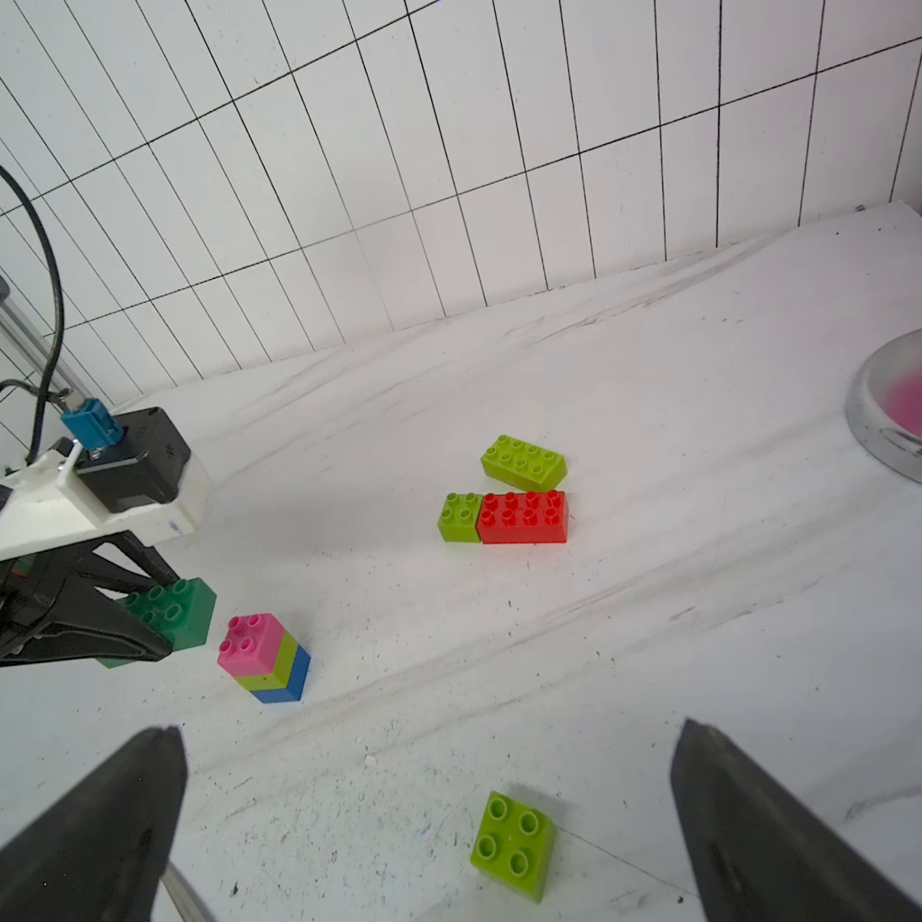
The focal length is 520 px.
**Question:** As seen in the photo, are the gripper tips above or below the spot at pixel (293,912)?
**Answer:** Above.

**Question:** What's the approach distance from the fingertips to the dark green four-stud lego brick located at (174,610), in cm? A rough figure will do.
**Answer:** 17 cm.

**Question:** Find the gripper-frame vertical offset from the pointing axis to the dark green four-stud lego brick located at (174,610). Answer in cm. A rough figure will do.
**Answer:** Down 12 cm.

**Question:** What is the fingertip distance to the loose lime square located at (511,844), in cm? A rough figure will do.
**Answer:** 20 cm.

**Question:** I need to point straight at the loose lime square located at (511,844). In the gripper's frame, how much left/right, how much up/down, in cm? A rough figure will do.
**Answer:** Right 4 cm and down 18 cm.

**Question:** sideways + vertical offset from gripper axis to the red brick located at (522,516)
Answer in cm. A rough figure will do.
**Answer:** Right 7 cm and down 12 cm.

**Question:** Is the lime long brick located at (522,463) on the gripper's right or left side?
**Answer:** Right.

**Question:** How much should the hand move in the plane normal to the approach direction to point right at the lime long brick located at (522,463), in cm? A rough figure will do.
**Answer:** Right 8 cm and down 10 cm.

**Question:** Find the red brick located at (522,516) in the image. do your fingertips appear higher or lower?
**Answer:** Lower.

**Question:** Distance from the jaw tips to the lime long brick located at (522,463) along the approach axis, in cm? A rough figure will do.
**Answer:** 32 cm.

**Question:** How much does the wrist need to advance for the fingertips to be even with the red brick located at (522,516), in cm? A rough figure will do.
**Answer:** 26 cm.

